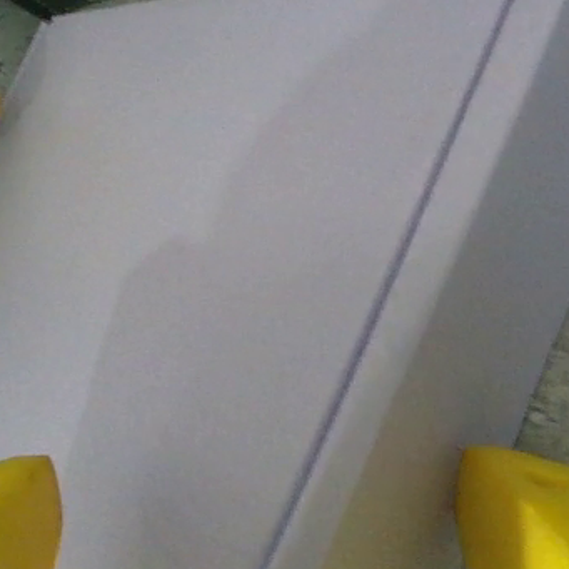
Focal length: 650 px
Hey, is the hand aimed at the box seen at [216, 254] to within about 4.6 cm?
=> yes
how much further does the gripper need to advance to be level with the box seen at [216, 254]
Measure in cm.
=> Something like 3.1 cm.
